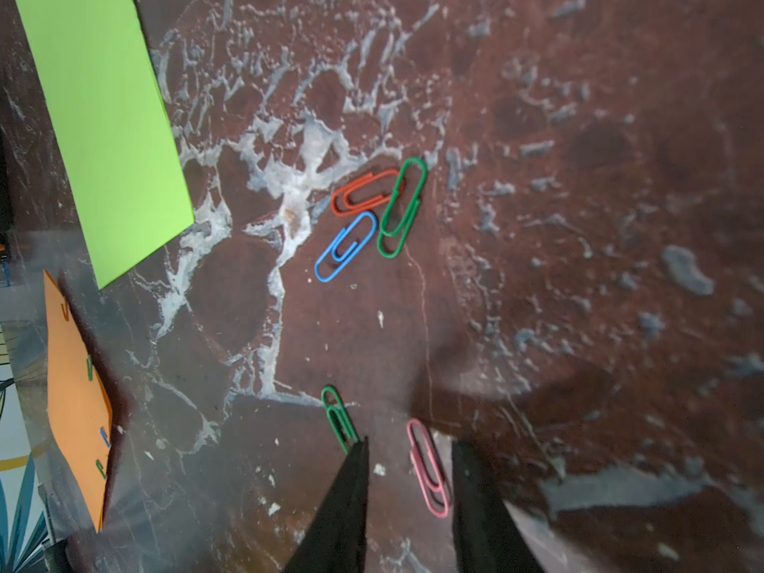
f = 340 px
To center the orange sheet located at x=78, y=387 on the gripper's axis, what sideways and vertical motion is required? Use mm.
Aligning the claw with the orange sheet located at x=78, y=387 in the gripper's own frame takes 297 millimetres to the left and 137 millimetres down.
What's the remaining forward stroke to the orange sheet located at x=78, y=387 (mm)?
The orange sheet located at x=78, y=387 is 160 millimetres ahead.
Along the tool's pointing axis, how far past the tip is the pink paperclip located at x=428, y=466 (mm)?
Still 6 millimetres.
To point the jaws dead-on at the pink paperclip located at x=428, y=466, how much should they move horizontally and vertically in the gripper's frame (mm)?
6 millimetres to the right and 10 millimetres down, roughly.
